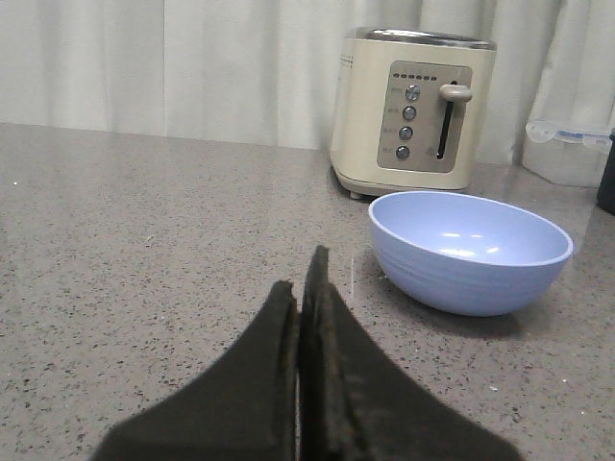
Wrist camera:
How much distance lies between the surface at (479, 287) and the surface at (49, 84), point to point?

approx. 72.3 cm

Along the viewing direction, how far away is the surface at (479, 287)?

approx. 27.6 cm

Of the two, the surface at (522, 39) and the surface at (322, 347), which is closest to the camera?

the surface at (322, 347)

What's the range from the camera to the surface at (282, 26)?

approx. 71.2 cm

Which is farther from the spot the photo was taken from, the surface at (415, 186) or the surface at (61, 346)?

the surface at (415, 186)

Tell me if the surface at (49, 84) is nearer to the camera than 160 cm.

yes

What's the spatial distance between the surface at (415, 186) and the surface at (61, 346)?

approx. 36.8 cm

